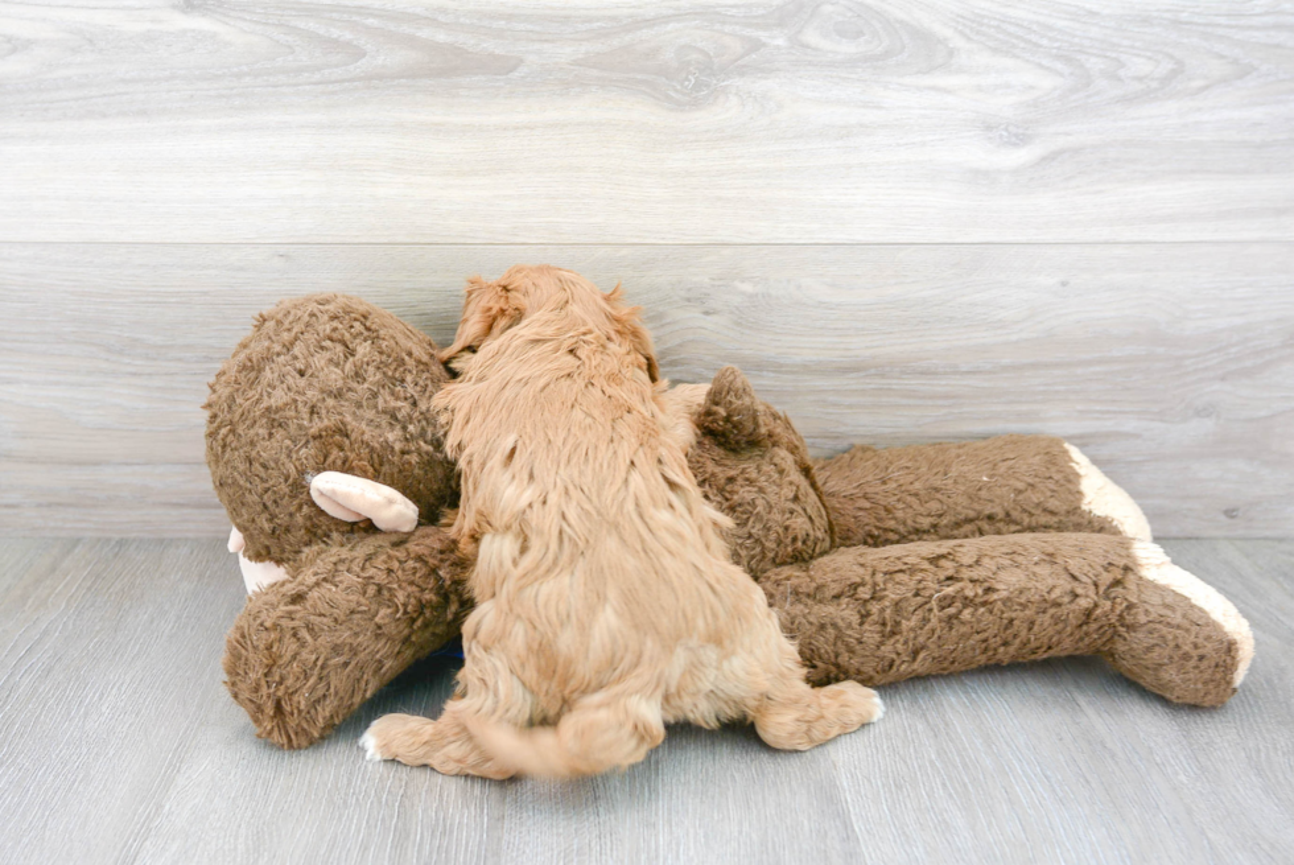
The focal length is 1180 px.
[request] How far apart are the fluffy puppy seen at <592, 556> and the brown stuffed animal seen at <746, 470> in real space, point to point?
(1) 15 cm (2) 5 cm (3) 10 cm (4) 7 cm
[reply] 1
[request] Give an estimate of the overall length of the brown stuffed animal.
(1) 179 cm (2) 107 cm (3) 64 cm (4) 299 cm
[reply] 3
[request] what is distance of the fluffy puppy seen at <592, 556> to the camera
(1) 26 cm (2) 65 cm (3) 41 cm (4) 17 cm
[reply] 2
